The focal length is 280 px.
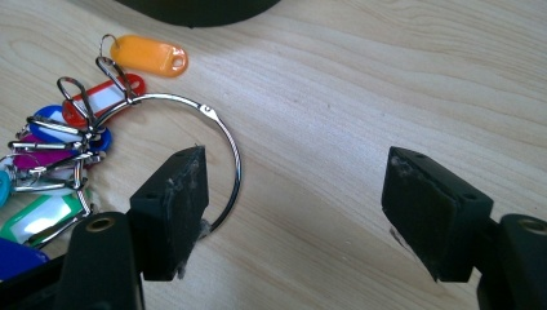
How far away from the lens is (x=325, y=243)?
0.498 ft

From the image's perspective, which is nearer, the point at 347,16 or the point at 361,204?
the point at 361,204

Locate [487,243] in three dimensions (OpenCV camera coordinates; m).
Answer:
(0.050, 0.021, 0.065)

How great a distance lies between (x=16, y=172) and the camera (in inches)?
5.87

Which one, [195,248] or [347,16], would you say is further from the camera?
[347,16]

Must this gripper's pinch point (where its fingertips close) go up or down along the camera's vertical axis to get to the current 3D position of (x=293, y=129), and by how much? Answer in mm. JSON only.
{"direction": "up", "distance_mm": 21}

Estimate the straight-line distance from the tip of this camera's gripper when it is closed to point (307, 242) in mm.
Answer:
57

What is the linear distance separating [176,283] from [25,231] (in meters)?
0.082

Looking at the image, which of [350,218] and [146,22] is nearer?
[350,218]

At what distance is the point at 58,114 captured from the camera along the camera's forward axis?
0.527ft

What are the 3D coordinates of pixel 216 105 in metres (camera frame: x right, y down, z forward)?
(-0.034, -0.030, 0.169)

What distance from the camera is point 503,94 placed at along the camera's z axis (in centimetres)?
17.5

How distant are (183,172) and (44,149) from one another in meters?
0.121

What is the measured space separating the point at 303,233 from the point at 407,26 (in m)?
0.150

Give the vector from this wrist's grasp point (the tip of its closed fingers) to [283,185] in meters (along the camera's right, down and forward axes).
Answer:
(-0.003, 0.011, 0.046)

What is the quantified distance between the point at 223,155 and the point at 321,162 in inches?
2.23

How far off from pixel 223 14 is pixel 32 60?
0.121 m

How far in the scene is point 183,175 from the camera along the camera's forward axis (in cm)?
7.9

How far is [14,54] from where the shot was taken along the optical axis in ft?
0.567

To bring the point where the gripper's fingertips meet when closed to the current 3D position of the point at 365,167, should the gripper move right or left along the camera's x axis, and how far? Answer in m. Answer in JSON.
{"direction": "right", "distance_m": 0.045}

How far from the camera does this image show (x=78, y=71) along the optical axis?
17.1 centimetres

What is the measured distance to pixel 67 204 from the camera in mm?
148

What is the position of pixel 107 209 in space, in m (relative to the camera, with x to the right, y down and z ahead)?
(-0.090, 0.030, 0.152)

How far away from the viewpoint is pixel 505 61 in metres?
0.180

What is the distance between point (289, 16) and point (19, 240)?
0.199m
